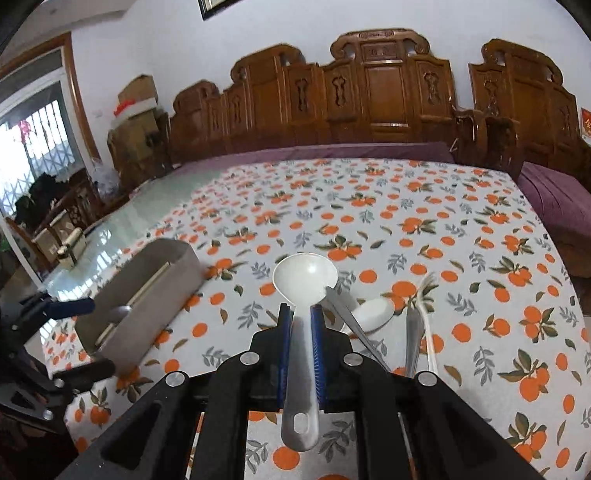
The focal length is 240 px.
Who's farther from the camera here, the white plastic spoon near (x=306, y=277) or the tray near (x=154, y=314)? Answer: the tray
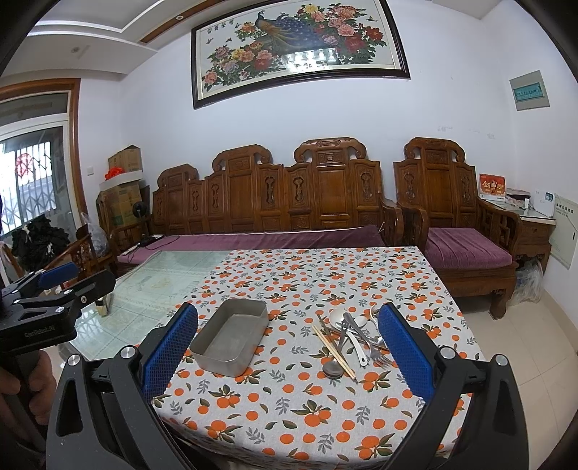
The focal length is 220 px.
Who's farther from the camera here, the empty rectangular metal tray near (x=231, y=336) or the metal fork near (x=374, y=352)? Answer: the empty rectangular metal tray
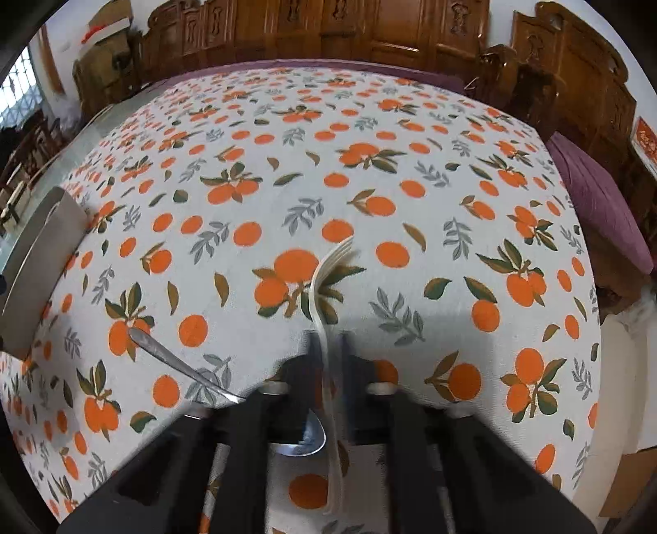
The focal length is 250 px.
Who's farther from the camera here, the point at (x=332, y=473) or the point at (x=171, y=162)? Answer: the point at (x=171, y=162)
